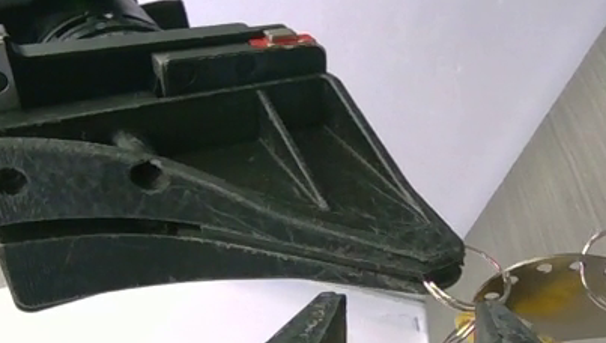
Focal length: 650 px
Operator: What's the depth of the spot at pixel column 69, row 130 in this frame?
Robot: Roughly 18.0 cm.
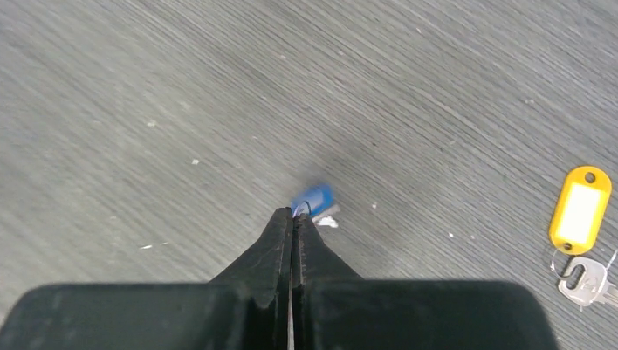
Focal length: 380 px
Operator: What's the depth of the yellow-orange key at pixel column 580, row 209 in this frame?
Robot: Roughly 20.3 cm.
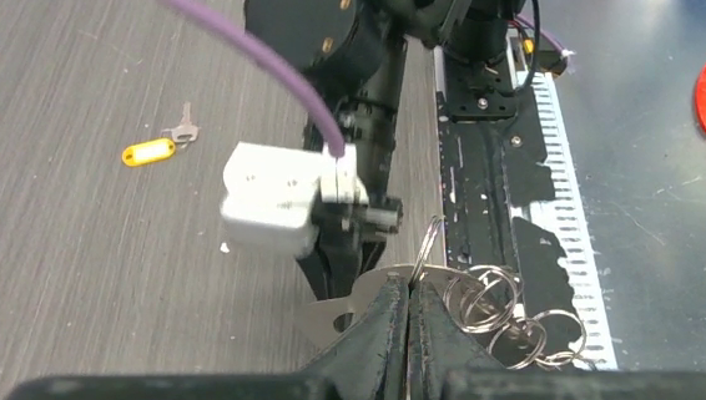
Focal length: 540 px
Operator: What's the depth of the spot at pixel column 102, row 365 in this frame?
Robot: Roughly 42.8 cm.
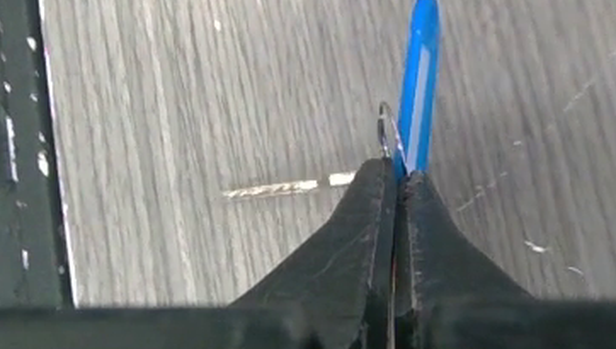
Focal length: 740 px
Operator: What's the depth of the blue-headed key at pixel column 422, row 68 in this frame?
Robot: Roughly 15.2 cm.
